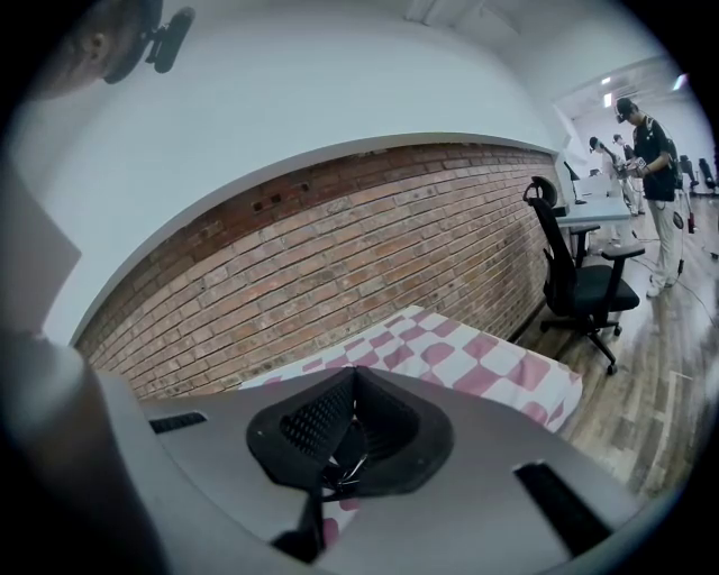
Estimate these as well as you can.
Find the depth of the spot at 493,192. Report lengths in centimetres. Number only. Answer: 82.3
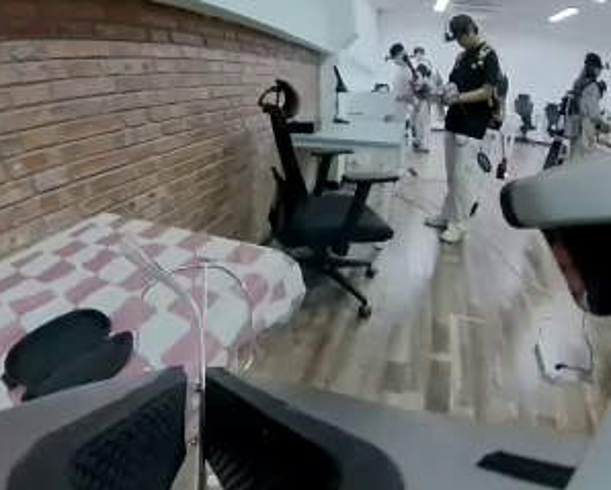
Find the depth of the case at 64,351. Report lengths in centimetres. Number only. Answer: 32.6
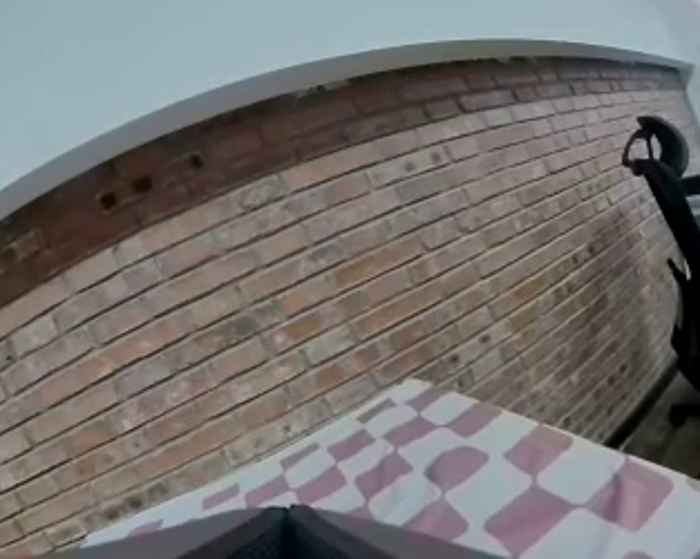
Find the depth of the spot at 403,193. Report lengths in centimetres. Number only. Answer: 80.1
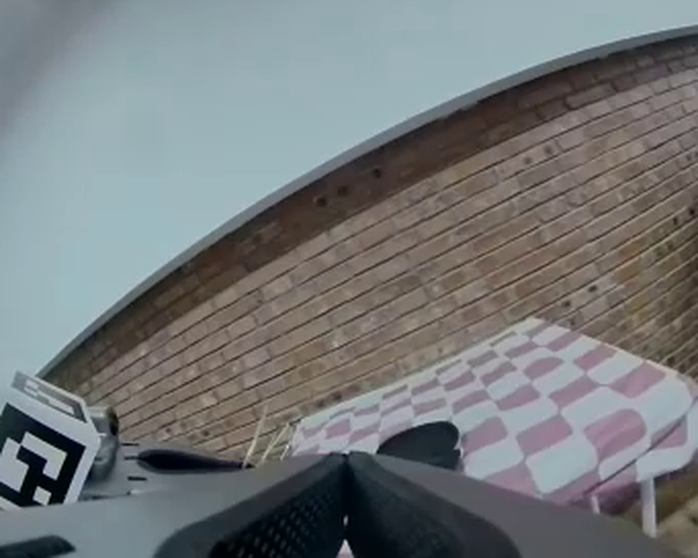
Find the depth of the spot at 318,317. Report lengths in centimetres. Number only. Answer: 98.2
